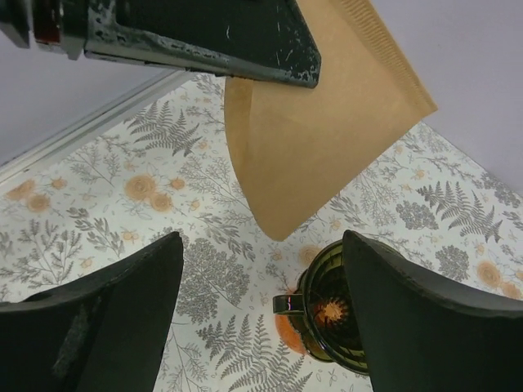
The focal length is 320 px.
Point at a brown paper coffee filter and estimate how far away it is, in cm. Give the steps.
Location: (300, 142)
Edges: (234, 168), (389, 35)
Size in pixels = sqrt((389 - 234)^2 + (168 - 35)^2) = 204 px
True size: about 9.1 cm
Distance from the camera = focal length * true size / size in pixels = 320 * 9.1 / 204 = 14.3 cm
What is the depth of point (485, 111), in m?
0.53
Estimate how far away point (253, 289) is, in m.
0.45
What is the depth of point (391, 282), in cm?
9.1
